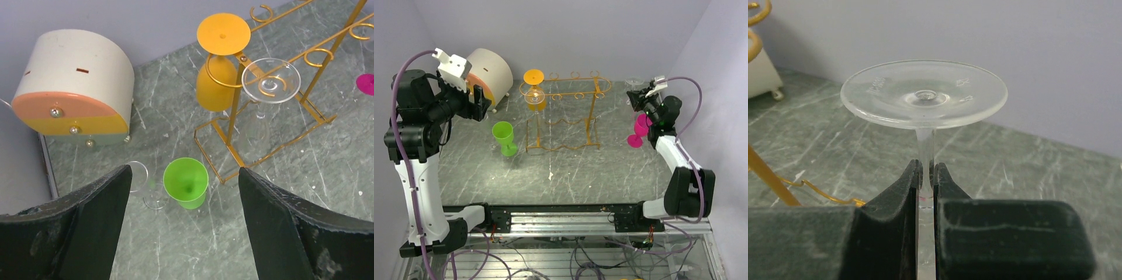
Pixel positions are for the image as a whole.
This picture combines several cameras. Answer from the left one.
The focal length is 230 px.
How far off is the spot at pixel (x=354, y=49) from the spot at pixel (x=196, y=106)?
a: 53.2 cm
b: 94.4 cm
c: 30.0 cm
a: 53.2 cm
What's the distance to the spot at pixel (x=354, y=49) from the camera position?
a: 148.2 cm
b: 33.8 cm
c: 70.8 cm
c: 70.8 cm
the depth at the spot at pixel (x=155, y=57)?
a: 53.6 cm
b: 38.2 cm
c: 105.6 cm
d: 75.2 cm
d: 75.2 cm
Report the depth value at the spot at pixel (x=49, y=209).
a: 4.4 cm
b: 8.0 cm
b: 8.0 cm
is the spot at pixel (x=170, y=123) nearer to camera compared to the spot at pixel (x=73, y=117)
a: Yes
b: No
b: No
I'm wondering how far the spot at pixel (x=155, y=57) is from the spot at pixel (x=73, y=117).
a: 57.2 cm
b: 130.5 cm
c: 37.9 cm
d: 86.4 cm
c: 37.9 cm
